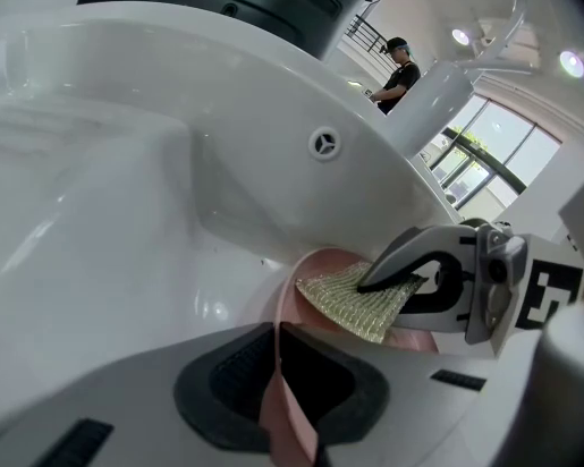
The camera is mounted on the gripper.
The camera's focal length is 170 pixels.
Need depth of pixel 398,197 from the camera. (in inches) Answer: ~7.1 inches
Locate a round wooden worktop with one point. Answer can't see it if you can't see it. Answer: can't see it
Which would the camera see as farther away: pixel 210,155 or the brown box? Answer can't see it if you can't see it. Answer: can't see it
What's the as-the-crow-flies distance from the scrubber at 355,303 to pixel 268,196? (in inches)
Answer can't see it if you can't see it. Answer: ~5.0 inches
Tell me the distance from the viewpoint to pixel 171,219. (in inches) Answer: ~3.9 inches
